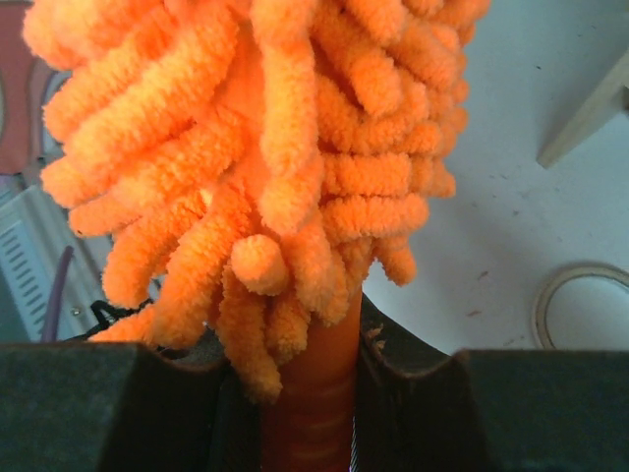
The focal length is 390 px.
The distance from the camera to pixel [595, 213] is three hundred twenty-four millimetres.
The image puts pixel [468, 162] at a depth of three hundred fifty-five millimetres.
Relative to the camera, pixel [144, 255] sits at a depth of seventy millimetres.
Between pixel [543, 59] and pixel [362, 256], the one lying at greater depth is pixel [543, 59].
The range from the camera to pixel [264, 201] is sixty-four millimetres.
